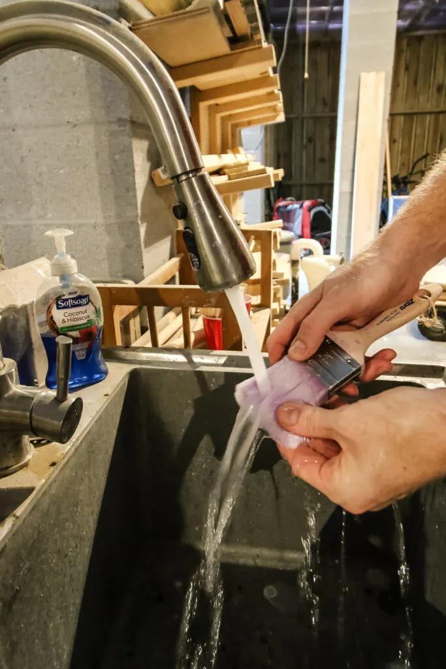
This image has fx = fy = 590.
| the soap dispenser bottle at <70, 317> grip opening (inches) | 3.0 |
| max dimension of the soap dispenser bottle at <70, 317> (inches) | 7.3 |
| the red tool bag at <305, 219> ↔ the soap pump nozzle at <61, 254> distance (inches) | 132.6 |
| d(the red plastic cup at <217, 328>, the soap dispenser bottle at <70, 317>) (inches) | 15.4 |
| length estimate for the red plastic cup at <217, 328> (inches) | 4.5 |
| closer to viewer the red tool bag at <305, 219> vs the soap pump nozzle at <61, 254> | soap pump nozzle |
